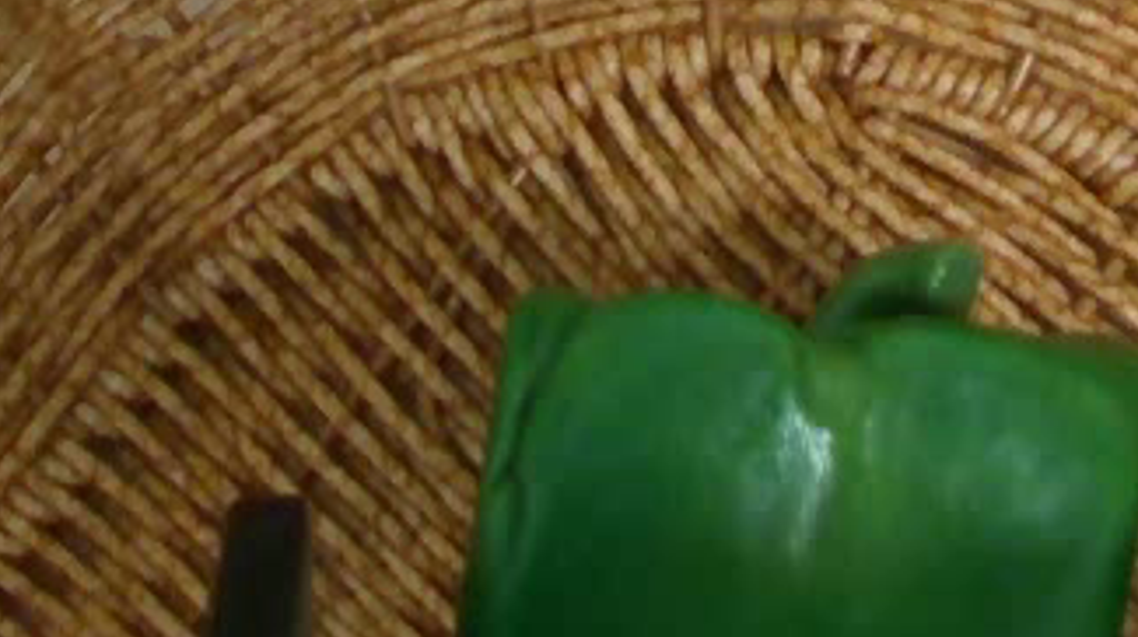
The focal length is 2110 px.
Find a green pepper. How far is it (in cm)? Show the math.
Pixel: (810, 579)
Opposite edges: (478, 513), (1125, 617)
Size in the image = √((1125 - 478)² + (617 - 513)²) = 655 px
True size ≈ 5.7 cm
Distance from the camera = focal length · true size / size in the image = 2110 · 5.7 / 655 = 18.4 cm
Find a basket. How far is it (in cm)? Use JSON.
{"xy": [1, 173], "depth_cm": 24.5}
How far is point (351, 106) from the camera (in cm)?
25.5
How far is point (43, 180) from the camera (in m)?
0.25
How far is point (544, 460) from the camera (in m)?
0.19
